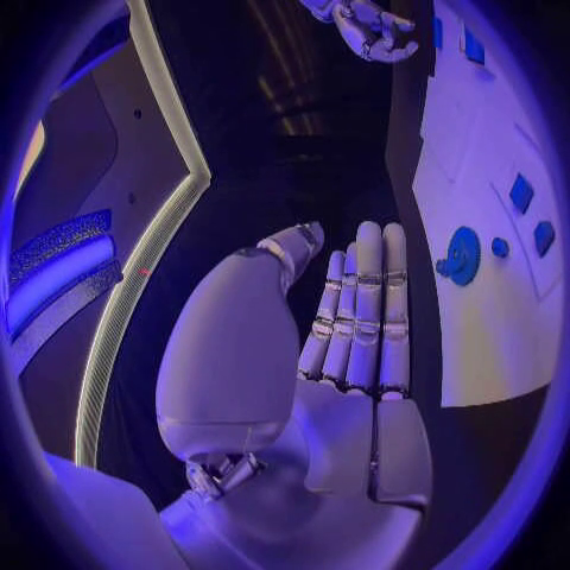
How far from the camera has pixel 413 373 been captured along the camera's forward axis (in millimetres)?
249
